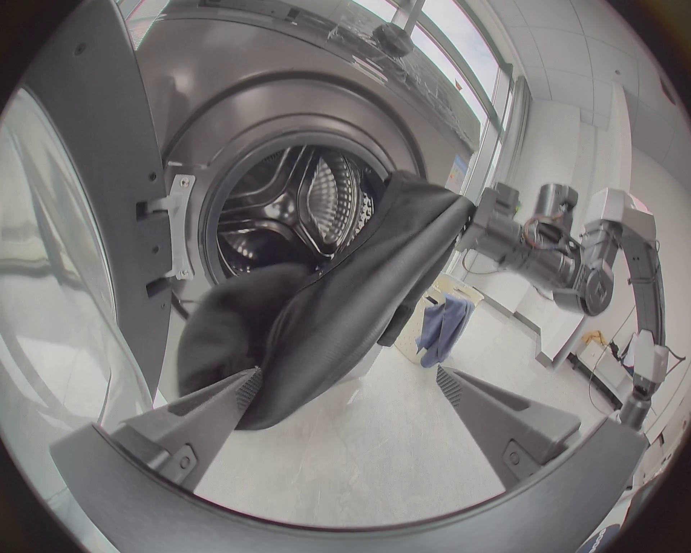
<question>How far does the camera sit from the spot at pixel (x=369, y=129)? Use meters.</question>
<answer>0.218 m</answer>
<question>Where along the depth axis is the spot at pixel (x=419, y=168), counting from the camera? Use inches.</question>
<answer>11.2 in</answer>
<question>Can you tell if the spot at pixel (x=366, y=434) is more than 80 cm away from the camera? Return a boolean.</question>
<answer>false</answer>
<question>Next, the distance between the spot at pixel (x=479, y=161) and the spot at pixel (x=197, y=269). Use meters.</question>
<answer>2.357 m</answer>
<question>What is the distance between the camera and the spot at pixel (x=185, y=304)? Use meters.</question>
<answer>0.216 m</answer>
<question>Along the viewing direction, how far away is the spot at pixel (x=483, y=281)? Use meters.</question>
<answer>2.026 m</answer>
